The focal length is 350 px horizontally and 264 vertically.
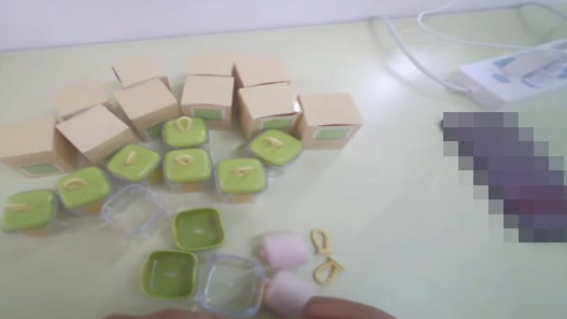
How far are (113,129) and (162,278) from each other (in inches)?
6.83

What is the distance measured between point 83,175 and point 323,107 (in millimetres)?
241

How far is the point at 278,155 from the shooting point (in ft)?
1.12

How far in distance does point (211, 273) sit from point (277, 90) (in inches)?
8.91

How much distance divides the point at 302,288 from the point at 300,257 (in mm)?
27

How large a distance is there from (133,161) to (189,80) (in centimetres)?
12.4

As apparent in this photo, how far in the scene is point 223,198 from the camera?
1.143 ft

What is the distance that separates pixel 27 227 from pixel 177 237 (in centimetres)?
12.8

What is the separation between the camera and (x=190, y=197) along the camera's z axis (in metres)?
0.34

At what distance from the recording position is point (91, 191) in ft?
0.98

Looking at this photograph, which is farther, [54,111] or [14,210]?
[54,111]

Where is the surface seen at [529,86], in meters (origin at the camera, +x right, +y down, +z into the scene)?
(0.272, -0.115, 0.455)

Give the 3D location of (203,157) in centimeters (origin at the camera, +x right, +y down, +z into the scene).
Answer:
(-7.6, -0.2, 33.1)

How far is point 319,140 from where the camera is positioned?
362mm

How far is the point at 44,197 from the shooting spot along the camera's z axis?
285mm

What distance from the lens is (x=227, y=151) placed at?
0.39 metres

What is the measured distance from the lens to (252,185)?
0.33 m

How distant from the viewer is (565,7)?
56.0cm

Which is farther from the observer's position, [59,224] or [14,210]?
[59,224]

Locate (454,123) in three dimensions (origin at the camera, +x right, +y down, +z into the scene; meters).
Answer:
(0.184, -0.058, 0.439)
